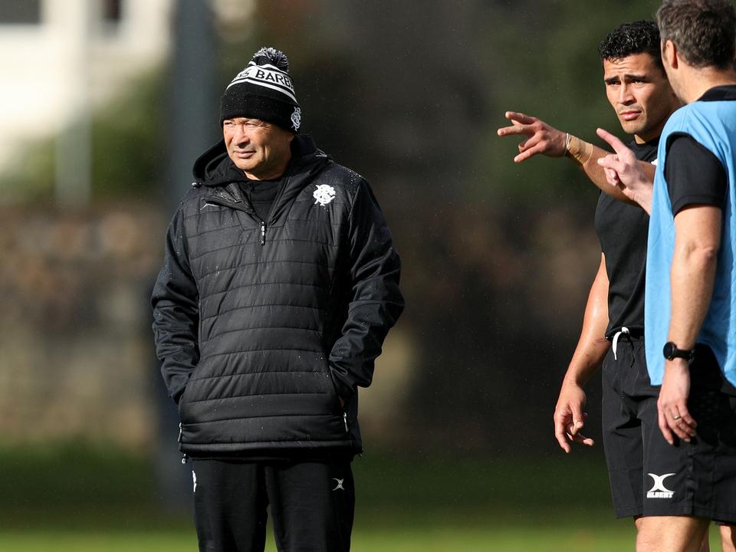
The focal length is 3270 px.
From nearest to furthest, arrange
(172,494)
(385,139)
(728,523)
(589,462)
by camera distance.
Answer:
(728,523) → (172,494) → (589,462) → (385,139)

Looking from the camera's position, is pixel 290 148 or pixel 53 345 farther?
pixel 53 345

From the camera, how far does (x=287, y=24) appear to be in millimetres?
66514

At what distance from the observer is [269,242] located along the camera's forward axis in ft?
35.0

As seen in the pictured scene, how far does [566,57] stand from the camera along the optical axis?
4304 cm

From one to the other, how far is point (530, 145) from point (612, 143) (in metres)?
0.53

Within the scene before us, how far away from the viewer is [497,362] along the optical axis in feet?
119

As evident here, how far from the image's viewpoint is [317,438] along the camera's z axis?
1040cm

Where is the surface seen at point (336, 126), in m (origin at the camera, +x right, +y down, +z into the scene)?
(-0.54, -2.52, 55.26)

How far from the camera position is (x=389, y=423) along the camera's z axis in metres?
36.5

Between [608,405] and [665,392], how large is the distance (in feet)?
5.83

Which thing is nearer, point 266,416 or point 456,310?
point 266,416

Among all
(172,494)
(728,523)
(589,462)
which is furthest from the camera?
(589,462)

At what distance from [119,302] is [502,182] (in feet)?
24.6

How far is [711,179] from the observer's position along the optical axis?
8.85m

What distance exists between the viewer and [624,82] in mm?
10642

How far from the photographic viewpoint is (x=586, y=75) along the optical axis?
139ft

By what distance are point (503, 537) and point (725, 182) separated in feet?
41.3

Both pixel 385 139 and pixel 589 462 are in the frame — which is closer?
pixel 589 462

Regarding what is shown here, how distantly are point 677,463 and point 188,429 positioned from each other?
6.97 ft

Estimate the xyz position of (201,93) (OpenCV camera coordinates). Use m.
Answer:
(-1.43, -1.57, 28.04)

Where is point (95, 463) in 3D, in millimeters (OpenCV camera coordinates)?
(-2923, 2010, 35085)

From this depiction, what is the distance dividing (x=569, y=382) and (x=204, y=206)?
145cm
